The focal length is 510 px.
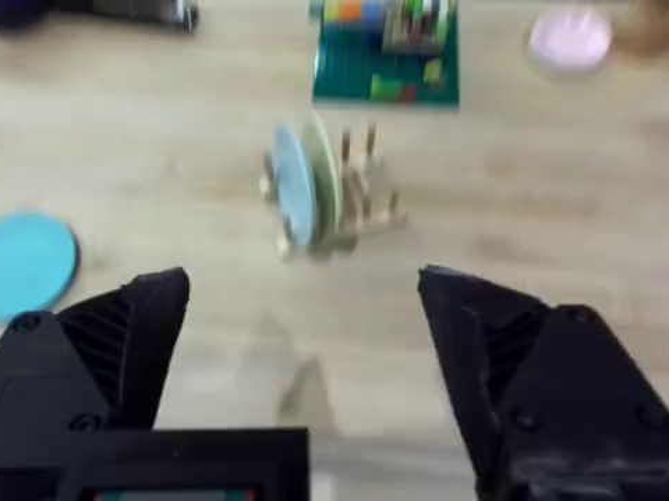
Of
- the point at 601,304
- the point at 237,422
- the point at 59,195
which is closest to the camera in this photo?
the point at 237,422

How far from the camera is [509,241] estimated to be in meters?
0.504

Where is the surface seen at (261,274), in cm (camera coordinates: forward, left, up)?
(48.6, 7.1, -2.3)

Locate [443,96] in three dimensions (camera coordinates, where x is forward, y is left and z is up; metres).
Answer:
(0.565, -0.119, 0.169)

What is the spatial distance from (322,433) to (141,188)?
0.304 meters

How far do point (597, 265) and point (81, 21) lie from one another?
0.643 meters

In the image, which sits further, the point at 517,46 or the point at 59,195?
the point at 517,46

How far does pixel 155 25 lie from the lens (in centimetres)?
60.3

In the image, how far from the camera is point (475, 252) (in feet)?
1.636

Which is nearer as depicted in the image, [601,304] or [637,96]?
[601,304]

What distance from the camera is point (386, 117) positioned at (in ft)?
1.826

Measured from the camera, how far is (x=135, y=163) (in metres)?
0.530

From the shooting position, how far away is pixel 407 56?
0.584 m

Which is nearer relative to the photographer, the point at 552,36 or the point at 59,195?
the point at 59,195

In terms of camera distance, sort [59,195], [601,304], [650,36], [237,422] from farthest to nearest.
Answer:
[650,36]
[59,195]
[601,304]
[237,422]

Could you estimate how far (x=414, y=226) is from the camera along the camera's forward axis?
1.666 ft

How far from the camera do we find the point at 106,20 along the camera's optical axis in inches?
23.93

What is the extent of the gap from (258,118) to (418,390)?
326 mm

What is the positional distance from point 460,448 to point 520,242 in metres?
0.200

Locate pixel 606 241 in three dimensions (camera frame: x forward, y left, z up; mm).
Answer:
(505, -259, 9)

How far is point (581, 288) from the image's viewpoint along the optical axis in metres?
0.487

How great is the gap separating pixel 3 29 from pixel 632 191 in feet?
2.394

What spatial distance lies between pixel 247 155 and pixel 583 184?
13.51 inches
